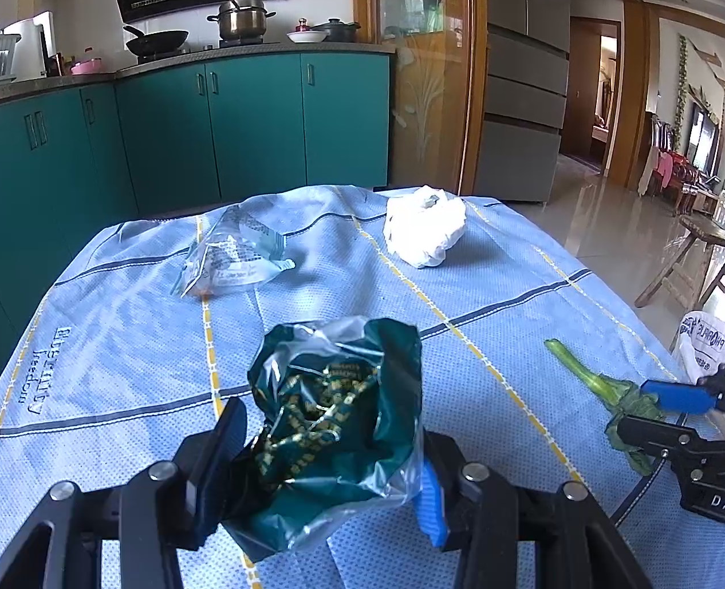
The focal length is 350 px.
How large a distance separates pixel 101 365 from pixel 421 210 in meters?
0.266

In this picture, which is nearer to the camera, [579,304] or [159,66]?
[579,304]

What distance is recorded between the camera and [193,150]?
1.378 meters

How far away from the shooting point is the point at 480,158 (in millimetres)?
1672

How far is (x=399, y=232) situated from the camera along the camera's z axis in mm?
286

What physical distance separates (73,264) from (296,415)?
0.325 metres

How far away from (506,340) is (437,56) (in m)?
1.328

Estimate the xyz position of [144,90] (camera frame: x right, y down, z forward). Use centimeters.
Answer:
(-90.4, -92.0, 113.0)

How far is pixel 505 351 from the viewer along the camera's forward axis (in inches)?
8.44

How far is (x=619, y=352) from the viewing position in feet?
0.720

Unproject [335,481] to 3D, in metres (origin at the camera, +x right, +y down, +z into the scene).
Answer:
(-0.006, 0.046, 0.078)

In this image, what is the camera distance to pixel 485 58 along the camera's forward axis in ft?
3.571

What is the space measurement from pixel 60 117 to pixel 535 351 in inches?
49.25

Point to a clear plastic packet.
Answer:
(232,261)

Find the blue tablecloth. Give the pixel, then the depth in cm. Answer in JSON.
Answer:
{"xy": [114, 384], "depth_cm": 16.9}

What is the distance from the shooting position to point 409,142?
152.0 centimetres

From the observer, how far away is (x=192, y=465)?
69mm

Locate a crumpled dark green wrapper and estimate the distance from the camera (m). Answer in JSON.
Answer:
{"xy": [338, 419], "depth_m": 0.085}

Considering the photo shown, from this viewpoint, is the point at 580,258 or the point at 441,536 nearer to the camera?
the point at 441,536

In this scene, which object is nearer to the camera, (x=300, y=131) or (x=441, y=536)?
(x=441, y=536)
